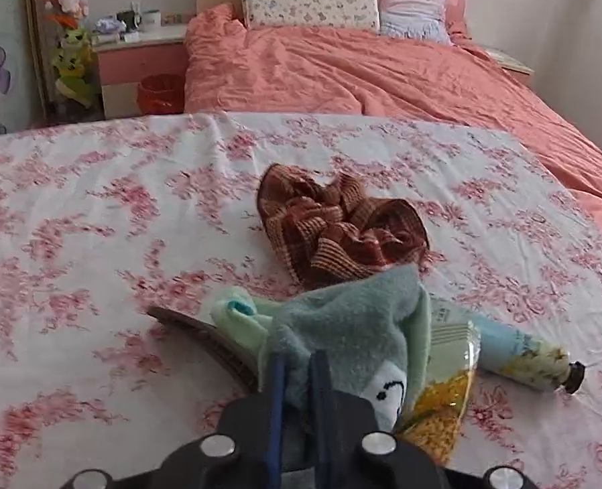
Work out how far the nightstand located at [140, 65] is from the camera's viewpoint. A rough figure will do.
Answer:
Approximately 165 centimeters
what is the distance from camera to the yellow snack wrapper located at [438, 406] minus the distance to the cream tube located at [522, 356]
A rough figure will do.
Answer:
Approximately -4 centimeters
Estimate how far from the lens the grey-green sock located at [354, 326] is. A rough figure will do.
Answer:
Approximately 14 centimeters
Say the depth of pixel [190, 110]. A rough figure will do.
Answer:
Approximately 113 centimeters
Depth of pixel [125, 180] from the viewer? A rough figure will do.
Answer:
Approximately 28 centimeters
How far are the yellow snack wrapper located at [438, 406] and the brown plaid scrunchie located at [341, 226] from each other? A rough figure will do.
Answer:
Approximately 11 centimeters
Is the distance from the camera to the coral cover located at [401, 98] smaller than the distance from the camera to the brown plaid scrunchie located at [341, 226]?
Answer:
No
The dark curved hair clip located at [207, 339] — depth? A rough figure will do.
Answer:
Approximately 19 centimeters
